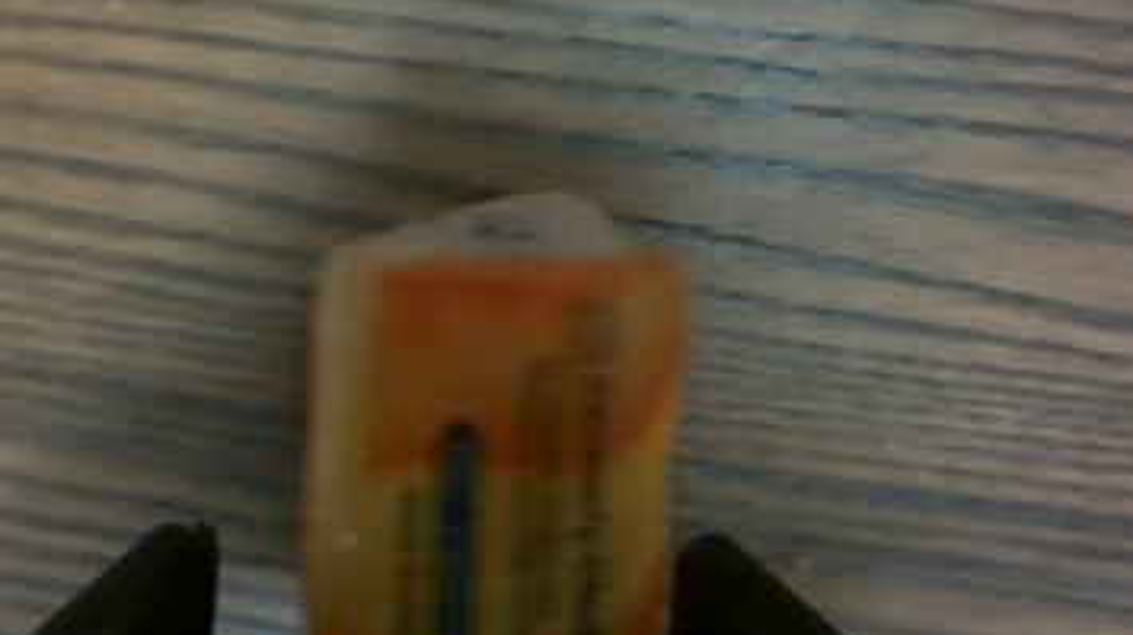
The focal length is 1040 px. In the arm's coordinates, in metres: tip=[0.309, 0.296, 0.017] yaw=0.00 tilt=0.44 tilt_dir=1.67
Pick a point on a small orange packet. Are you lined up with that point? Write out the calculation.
Small orange packet: pixel (499, 480)
Where the gripper would land: (448, 584)
Error right in the picture ~ 0.005 m
Error up in the picture ~ 0.014 m
Picture right, in the arm's axes = (cos(yaw), sin(yaw)) = (cos(0.00), sin(0.00)) = (1.000, 0.000)
Picture up, in the arm's axes = (-sin(yaw), cos(yaw)) = (0.000, 1.000)
Move = error right * picture right + error up * picture up = 0.005 * (1.000, 0.000) + 0.014 * (0.000, 1.000) = (0.005, 0.014) m
Goal = tip + move = (0.309, 0.296) + (0.005, 0.014) = (0.314, 0.310) m
Length of the move = sqrt(0.005**2 + 0.014**2) = 0.015 m
Lined up (within 0.02 m)? 0.015 < 0.02, so yes
